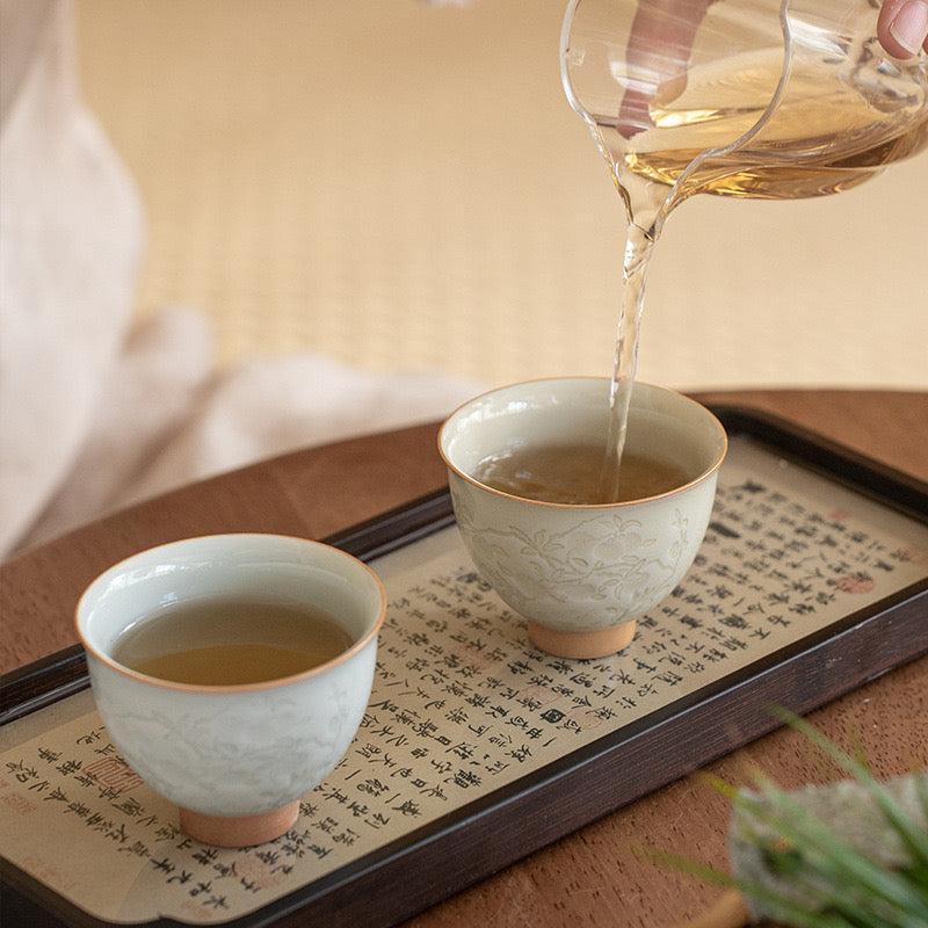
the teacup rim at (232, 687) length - 6.7 centimeters
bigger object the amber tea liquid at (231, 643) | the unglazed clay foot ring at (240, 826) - The amber tea liquid
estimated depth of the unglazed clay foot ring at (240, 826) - 43.9 centimeters
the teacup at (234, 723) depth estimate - 41.0 centimeters
